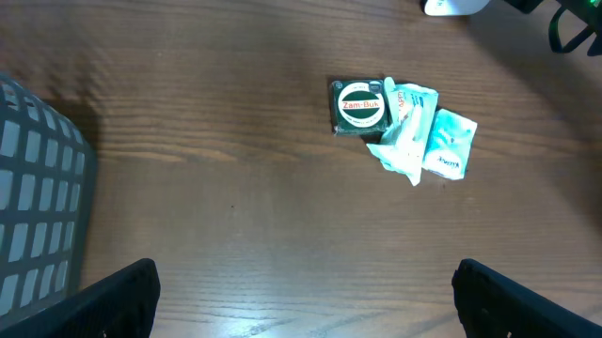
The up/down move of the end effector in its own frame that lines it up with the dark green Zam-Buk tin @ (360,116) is 3.0 centimeters down.
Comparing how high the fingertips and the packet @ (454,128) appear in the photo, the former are lower.
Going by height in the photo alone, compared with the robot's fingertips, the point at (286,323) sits lower.
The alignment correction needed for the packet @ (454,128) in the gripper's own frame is 18.1 centimeters right and 4.3 centimeters down.
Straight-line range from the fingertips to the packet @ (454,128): 33.6 centimeters.
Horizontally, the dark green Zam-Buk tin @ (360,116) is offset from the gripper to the right.
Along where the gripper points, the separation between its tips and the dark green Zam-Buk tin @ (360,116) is 28.0 centimeters.
